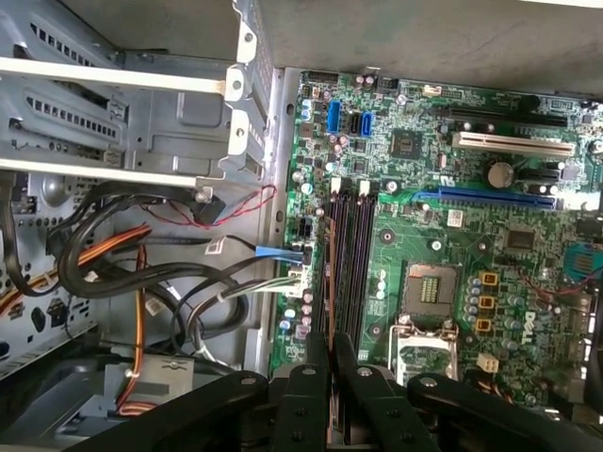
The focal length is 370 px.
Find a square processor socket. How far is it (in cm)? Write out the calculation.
Location: (430, 284)
Opposite edges: (404, 287), (454, 292)
Size in pixels = sqrt((454 - 404)**2 + (292 - 287)**2) = 50 px
True size ~ 4.0 cm
Depth = focal length * true size / size in pixels = 370 * 4.0 / 50 = 29.6 cm
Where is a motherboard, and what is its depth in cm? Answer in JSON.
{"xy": [445, 225], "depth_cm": 28.8}
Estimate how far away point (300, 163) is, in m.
0.284
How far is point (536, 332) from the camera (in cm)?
29.4
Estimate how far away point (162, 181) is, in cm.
15.6
